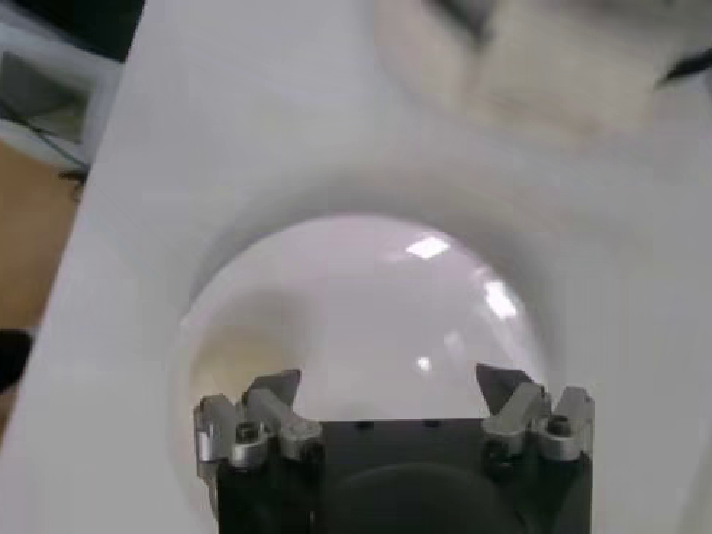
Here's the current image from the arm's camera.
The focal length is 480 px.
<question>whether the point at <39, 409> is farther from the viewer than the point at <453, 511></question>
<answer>yes</answer>
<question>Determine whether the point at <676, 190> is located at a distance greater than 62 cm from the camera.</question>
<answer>no</answer>
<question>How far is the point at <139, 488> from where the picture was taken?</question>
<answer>around 40.6 cm</answer>
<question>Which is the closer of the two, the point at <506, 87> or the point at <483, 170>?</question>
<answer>the point at <506, 87></answer>
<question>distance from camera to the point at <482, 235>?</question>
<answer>around 41.1 cm</answer>
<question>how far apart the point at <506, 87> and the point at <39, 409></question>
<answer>around 43.2 cm</answer>
